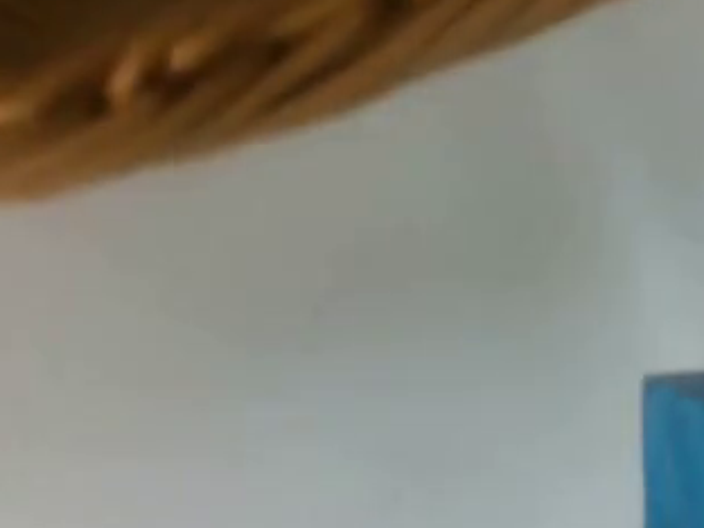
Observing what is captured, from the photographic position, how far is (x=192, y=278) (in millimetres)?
211

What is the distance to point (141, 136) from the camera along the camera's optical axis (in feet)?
0.48

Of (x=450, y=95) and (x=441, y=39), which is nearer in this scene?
(x=441, y=39)

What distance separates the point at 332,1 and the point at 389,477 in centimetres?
9.0

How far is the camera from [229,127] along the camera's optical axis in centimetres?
14.8

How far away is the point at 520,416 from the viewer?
214mm

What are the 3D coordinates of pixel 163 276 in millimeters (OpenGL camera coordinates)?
(-28, -2, -211)

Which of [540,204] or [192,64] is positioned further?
[540,204]

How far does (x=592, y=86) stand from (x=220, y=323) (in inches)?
2.67

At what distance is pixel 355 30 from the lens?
148mm

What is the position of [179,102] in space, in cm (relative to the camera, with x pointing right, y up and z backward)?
(-1.8, 1.7, -14.6)

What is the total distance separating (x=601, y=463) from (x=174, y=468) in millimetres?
66

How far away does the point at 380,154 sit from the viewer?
212 millimetres

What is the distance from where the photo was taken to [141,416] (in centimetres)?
21.1

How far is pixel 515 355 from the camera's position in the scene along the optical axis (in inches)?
8.40

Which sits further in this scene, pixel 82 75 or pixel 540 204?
pixel 540 204

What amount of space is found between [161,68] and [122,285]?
0.231 feet

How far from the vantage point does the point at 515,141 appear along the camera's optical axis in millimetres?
213

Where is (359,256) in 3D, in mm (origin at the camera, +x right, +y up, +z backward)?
(1, 1, -212)

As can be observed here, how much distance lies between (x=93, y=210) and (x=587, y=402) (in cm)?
8.1
